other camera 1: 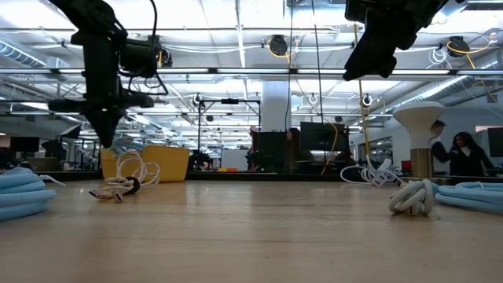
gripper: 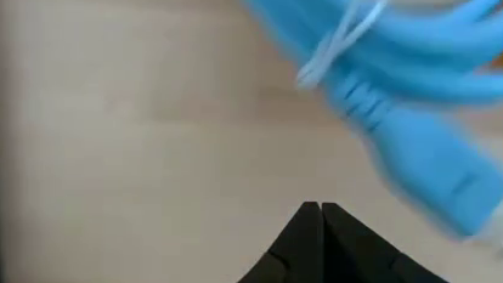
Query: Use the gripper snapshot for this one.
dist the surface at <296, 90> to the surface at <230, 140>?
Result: about 0.036 m
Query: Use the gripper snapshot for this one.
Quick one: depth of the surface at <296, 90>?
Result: about 0.169 m
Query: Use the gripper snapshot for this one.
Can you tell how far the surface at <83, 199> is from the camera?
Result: about 0.183 m
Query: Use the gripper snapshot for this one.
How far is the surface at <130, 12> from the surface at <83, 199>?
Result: about 0.086 m
